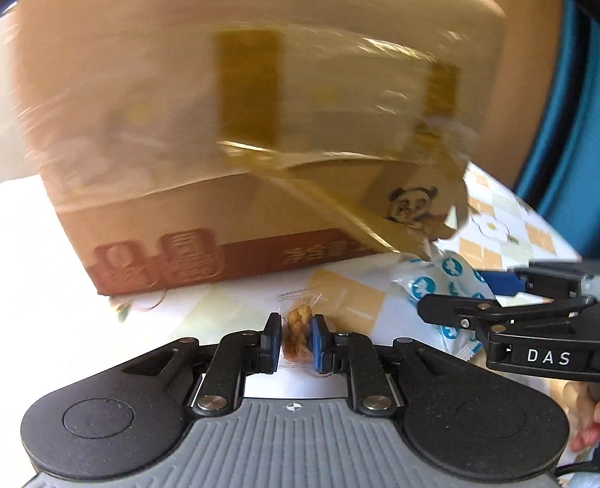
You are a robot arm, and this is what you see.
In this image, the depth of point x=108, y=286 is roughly 13.7 cm.
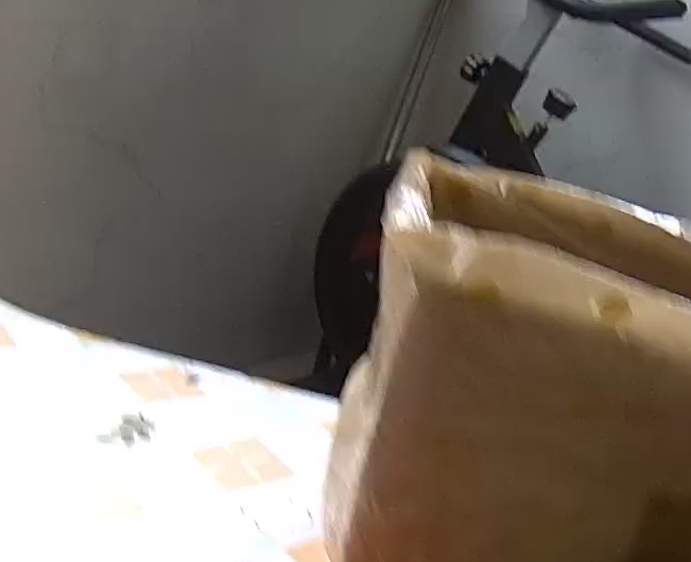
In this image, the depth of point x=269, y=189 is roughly 146.2 cm.
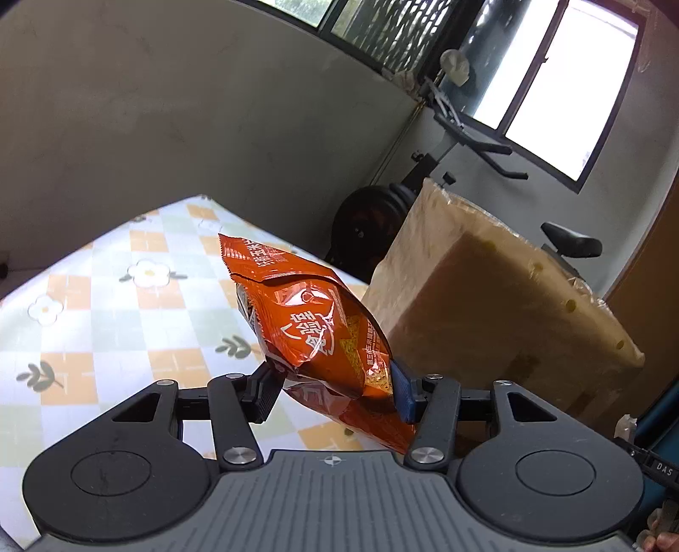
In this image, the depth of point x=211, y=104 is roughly 82.7 cm.
